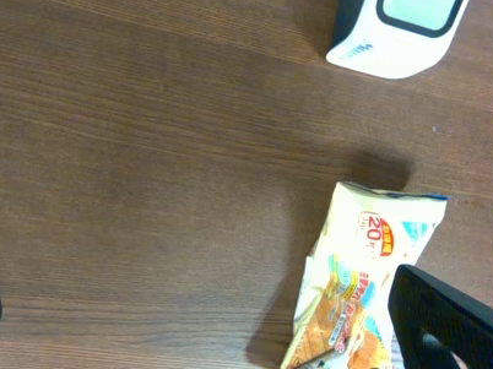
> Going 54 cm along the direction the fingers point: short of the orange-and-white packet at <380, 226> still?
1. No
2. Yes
1
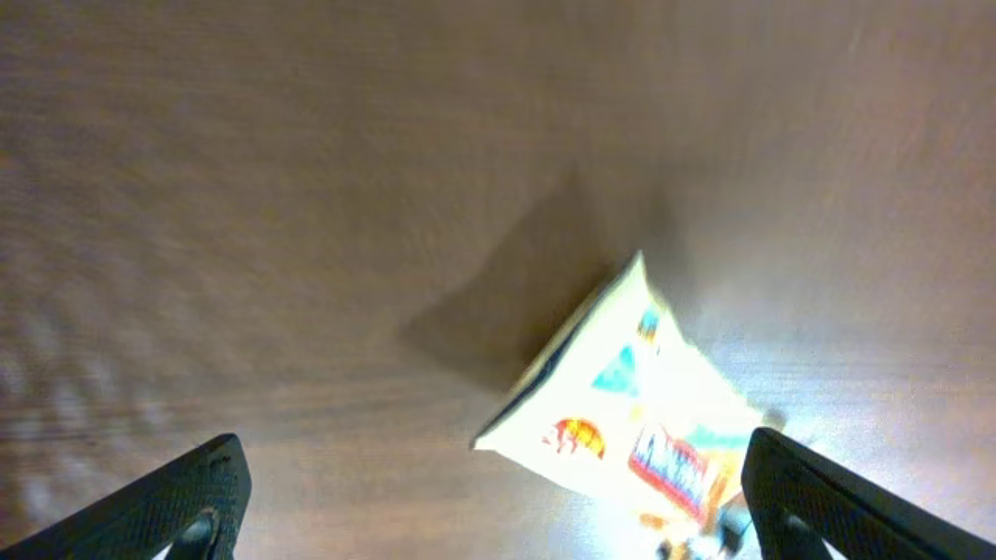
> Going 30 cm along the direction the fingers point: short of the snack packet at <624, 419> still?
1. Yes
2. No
2
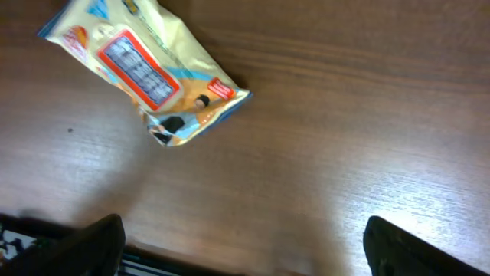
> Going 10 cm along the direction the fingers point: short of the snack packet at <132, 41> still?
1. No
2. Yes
2
